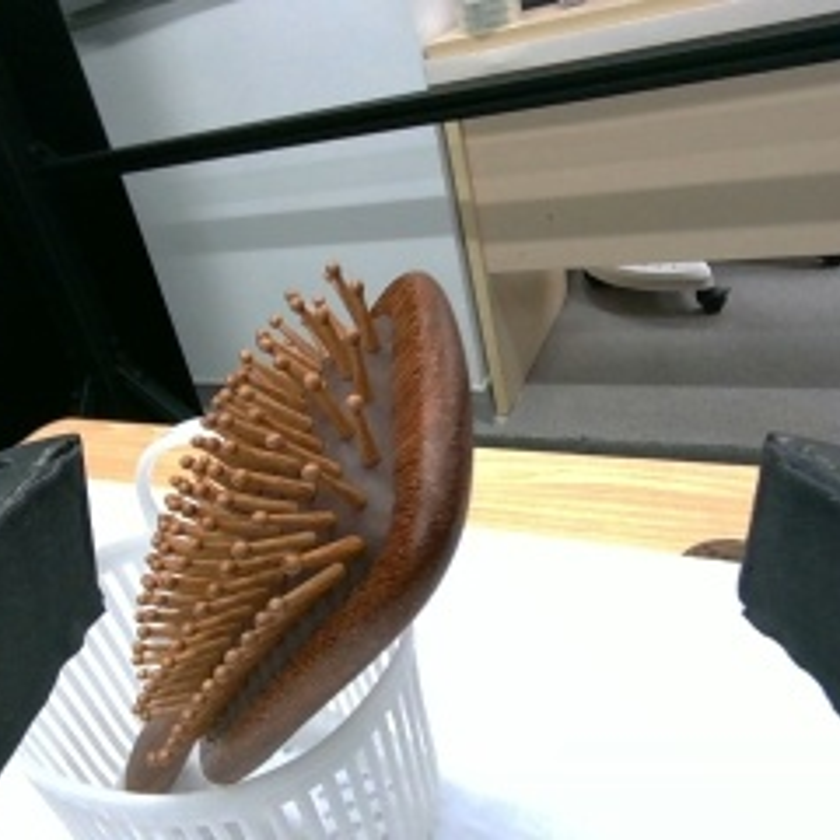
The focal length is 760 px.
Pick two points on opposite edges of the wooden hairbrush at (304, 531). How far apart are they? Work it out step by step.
Real size ≈ 11.1 cm
Edges: (199, 743), (429, 282)
Apparent size = √((429 - 199)² + (743 - 282)²) = 515 px
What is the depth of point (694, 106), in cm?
113.7
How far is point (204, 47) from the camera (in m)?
1.381
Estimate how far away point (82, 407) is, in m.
1.561
